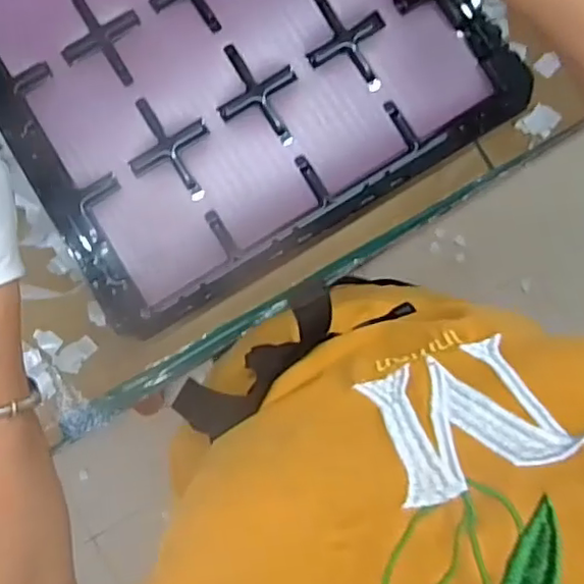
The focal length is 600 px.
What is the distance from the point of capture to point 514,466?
24.5 cm

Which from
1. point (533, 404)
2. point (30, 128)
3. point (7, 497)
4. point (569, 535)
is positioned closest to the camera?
point (569, 535)

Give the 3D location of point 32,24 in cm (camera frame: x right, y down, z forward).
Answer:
(-20.2, -20.8, 40.8)

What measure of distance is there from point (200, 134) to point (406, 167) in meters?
0.16

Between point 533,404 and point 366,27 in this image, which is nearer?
point 533,404

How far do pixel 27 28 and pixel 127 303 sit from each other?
23.0 centimetres

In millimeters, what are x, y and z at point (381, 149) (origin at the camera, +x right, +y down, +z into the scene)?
(66, -114, 471)

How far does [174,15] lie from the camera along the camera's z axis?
1.407 ft

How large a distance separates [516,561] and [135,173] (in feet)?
1.10

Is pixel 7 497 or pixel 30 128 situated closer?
pixel 7 497

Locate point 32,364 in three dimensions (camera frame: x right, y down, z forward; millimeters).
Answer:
(-252, 67, 561)

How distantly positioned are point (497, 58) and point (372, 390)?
0.30 m

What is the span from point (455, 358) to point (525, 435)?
0.05 m

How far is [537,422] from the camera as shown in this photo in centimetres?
25.3

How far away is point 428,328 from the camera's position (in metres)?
0.33

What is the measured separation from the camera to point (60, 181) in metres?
0.43

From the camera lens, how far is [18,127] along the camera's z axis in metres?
0.42

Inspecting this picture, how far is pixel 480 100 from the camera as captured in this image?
18.74 inches

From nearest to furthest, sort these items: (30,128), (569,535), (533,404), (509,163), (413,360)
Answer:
(569,535)
(533,404)
(413,360)
(30,128)
(509,163)

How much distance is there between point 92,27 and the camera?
0.42m

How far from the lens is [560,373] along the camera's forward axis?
0.27m

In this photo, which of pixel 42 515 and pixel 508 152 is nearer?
pixel 42 515

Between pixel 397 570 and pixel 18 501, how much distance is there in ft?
0.77
